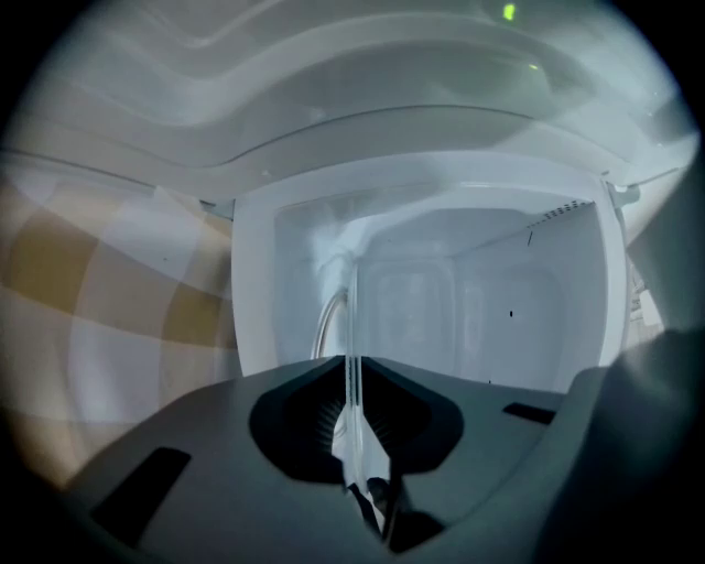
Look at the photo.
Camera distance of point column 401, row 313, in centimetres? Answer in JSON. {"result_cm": 31.1}
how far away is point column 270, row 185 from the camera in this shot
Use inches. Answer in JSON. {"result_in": 2.6}
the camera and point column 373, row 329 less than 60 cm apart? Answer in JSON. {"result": true}
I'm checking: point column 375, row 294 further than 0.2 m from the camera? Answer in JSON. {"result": true}
